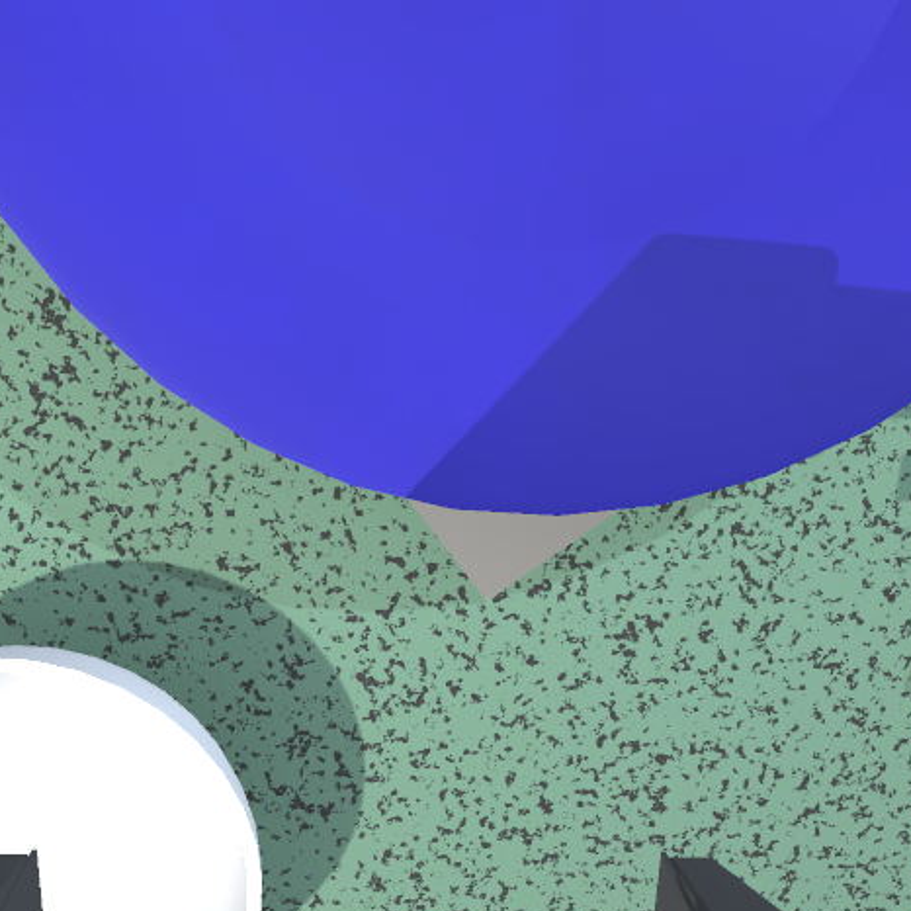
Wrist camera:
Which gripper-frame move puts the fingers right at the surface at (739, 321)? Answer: Right by 7.8 cm / up by 6.0 cm / forward by 8.7 cm
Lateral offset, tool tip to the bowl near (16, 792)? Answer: Left by 8.2 cm
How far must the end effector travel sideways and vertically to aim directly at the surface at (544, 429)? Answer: Right by 3.9 cm / up by 3.9 cm
